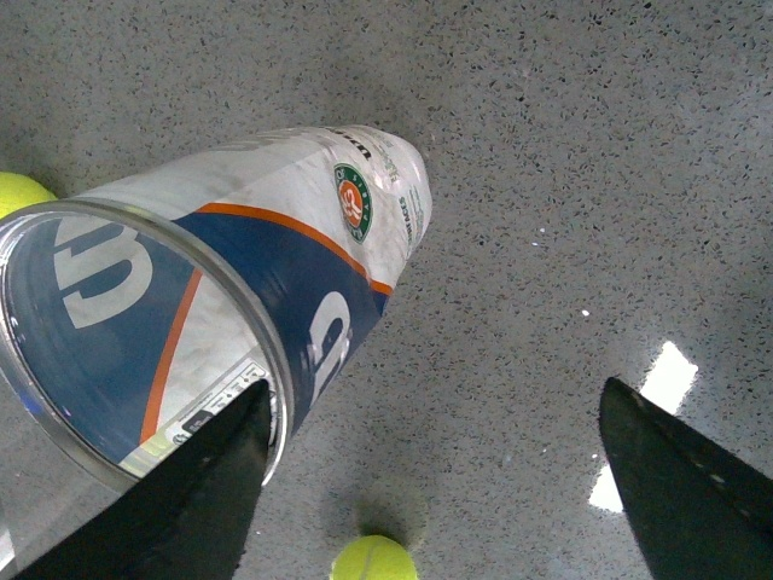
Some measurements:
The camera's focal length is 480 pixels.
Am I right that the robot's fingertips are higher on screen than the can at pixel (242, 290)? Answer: No.
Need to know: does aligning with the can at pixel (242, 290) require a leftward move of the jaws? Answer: yes
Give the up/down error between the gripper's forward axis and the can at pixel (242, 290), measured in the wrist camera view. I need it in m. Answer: Shift 0.024 m up to line up.
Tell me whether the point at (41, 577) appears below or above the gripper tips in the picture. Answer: In the picture, the point at (41, 577) is below the gripper tips.
